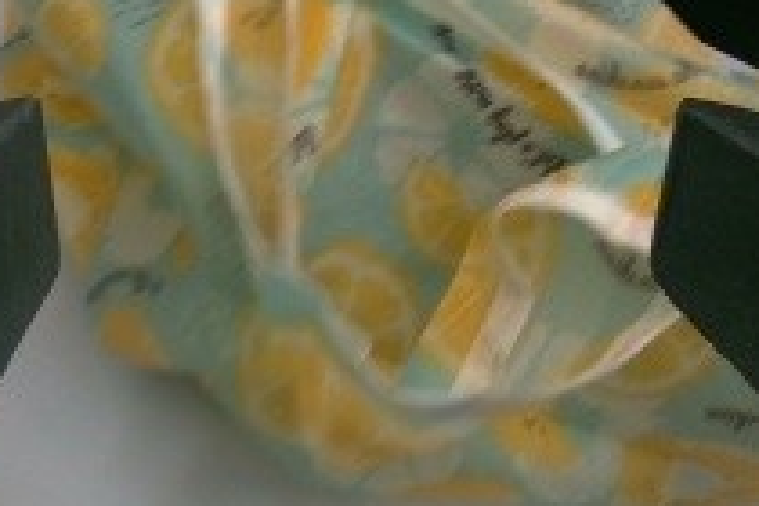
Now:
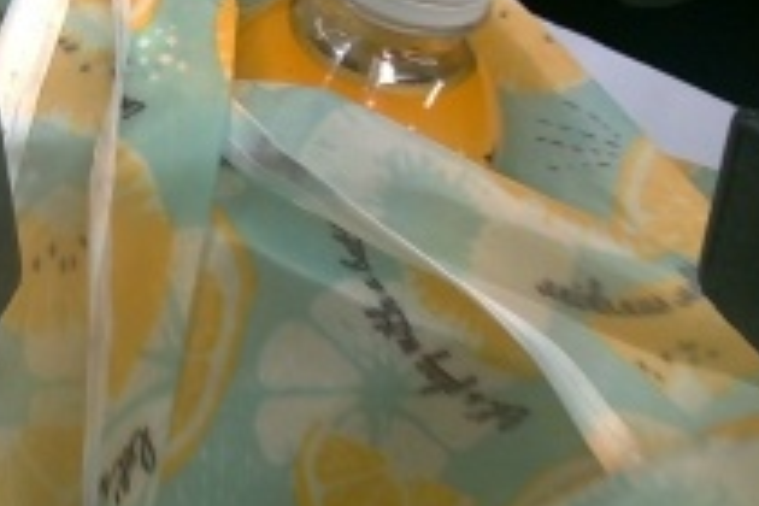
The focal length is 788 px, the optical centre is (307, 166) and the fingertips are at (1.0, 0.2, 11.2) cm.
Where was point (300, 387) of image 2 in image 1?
[407, 129]
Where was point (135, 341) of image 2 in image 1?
[305, 78]
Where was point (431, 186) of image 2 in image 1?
out of view
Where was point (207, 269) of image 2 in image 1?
[353, 33]
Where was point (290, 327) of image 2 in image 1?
[404, 83]
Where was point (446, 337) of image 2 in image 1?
[510, 98]
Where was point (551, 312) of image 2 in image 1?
[584, 85]
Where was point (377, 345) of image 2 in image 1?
[462, 101]
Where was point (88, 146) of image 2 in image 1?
out of view
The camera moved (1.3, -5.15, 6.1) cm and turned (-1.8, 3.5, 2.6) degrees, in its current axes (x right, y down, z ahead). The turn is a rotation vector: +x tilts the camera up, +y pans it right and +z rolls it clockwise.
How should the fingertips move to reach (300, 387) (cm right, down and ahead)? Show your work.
Match in image 1: (407, 129)
Lens distortion: small
Corrected for the turn = (407, 129) rotated by (1.8, -3.5, -2.6) degrees = (356, 101)
Shift in y = 101 - 387 = -286 px
Pixels from centre = 101 - 166 = -65 px
Depth = (focal length × move down - pixels from centre × move ahead) / shift = (788 × (-5.15) - (-65) × 6.1) / (-286) = (-4058.2 - (-396.5)) / (-286) = -3661.7 / (-286) = 12.8 cm
Right of the camera = (x - centre x) × depth / focal length = (300 - 307) × 12.8 / 788 = -0.1 cm
Down from the camera = (y - centre y) × depth / focal length = (387 - 166) × 12.8 / 788 = 3.6 cm
Offset = (right, down, depth) - fingertips = (-0.1, 3.6, 12.8) - (1.0, 0.2, 11.2) = (-1.1, 3.4, 1.6) cm
Between the fingers? no
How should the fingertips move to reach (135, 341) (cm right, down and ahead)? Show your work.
Match in image 1: (305, 78)
Lens distortion: small
Corrected for the turn = (305, 78) rotated by (1.8, -3.5, -2.6) degrees = (252, 54)
Shift in y = 54 - 341 = -287 px
Pixels from centre = 54 - 166 = -112 px
Depth = (focal length × move down - pixels from centre × move ahead) / shift = (788 × (-5.15) - (-112) × 6.1) / (-287) = (-4058.2 - (-683.2)) / (-287) = -3375 / (-287) = 11.8 cm
Right of the camera = (x - centre x) × depth / focal length = (135 - 307) × 11.8 / 788 = -2.6 cm
Down from the camera = (y - centre y) × depth / focal length = (341 - 166) × 11.8 / 788 = 2.6 cm
Offset = (right, down, depth) - fingertips = (-2.6, 2.6, 11.8) - (1.0, 0.2, 11.2) = (-3.6, 2.4, 0.6) cm
Between the fingers? no
